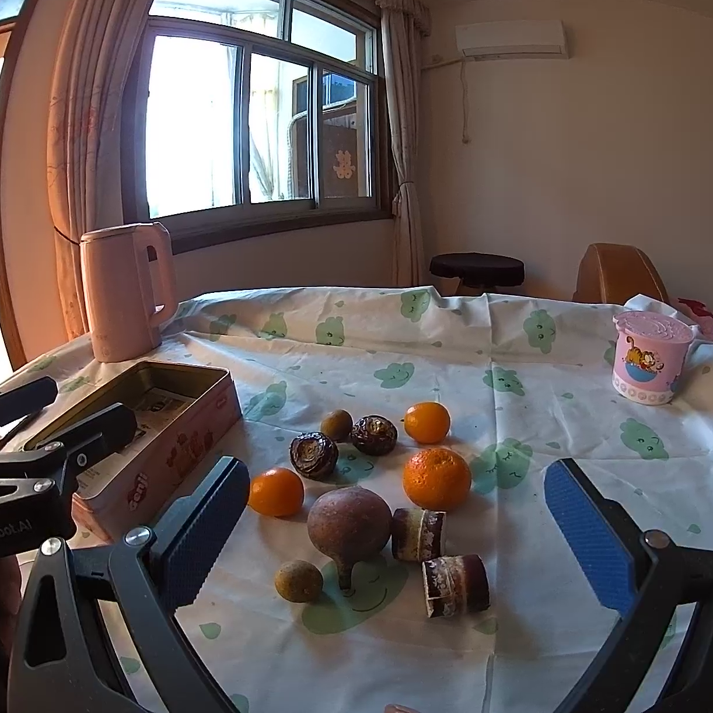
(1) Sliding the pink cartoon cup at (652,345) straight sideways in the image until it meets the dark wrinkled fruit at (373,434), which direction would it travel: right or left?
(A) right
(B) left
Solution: (B) left
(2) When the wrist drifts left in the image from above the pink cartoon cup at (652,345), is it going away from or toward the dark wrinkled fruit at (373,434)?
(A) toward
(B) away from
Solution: (A) toward
